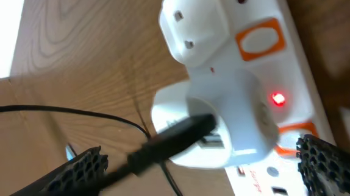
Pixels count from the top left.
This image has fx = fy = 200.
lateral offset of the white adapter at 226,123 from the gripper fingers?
Right by 1.4 cm
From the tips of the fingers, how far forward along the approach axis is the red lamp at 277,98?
1.7 cm
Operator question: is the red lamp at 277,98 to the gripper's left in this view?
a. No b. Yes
a
